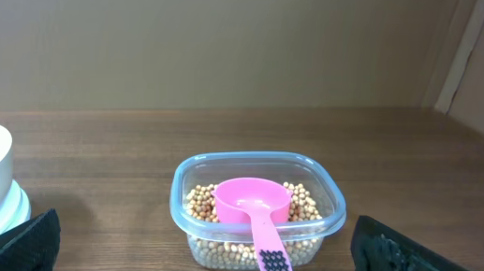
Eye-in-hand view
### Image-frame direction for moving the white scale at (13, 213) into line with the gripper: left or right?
Right.

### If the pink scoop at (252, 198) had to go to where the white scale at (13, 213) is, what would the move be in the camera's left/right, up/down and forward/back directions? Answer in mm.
245 millimetres left, then 13 millimetres down, then 13 millimetres back.

